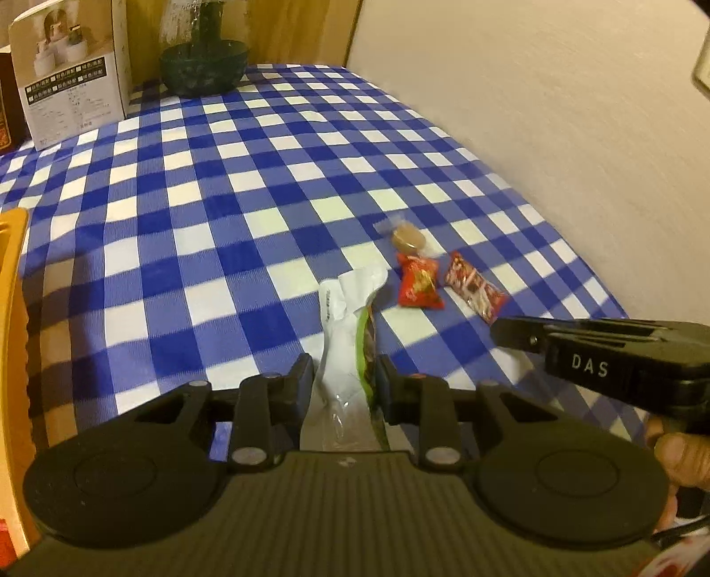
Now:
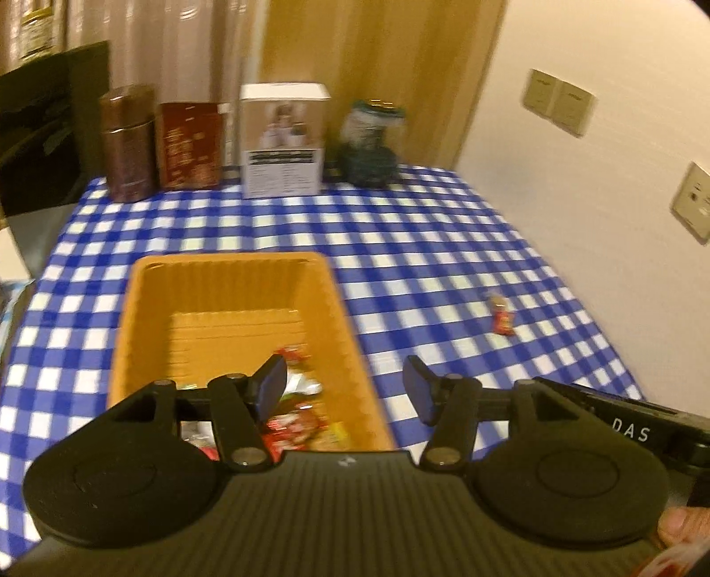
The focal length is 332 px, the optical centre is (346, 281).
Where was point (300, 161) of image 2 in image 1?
[89, 78]
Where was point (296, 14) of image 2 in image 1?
out of view
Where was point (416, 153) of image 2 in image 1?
[286, 49]
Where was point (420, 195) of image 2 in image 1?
[283, 93]
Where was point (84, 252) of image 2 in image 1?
out of view
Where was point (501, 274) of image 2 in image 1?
[414, 188]
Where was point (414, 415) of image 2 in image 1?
hidden
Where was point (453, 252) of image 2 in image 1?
[325, 160]
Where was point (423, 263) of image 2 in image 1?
[262, 186]
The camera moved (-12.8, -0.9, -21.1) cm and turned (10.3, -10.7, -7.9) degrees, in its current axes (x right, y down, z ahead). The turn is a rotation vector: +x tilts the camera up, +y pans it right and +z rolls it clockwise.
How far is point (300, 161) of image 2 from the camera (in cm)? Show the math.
Match in image 1: (89, 78)
Lens distortion: too large to triangulate
Depth by eye ≈ 52.4 cm
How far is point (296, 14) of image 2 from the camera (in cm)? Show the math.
Match in image 1: out of view, so can't triangulate
Depth by eye ≈ 44.6 cm
